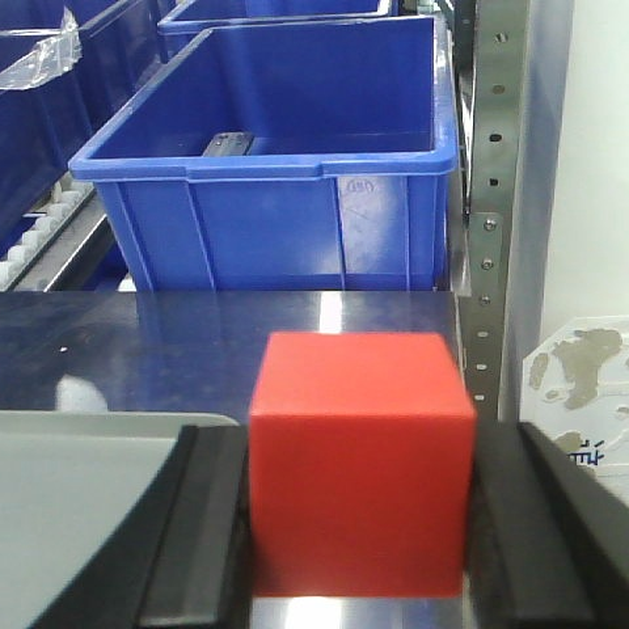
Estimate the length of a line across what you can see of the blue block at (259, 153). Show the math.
Real size ≈ 33.9 cm
Endpoints: (76, 154), (456, 153)
Apparent size = √((456 - 76)² + (154 - 153)²) = 380 px
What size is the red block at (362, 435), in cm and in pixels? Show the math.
Real size ≈ 4.1 cm
Endpoints: (361, 595), (363, 334)
Apparent size = √((363 - 361)² + (595 - 334)²) = 261 px
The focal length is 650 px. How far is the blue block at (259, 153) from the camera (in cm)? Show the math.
Depth = focal length × real size / apparent size = 650 × 33.9 / 380 = 58.0 cm
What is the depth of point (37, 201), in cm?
88.9
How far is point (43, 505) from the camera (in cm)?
39.3
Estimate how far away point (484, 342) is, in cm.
78.0
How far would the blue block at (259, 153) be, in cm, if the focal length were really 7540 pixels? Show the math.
Depth = focal length × real size / apparent size = 7540 × 33.9 / 380 = 672.6 cm
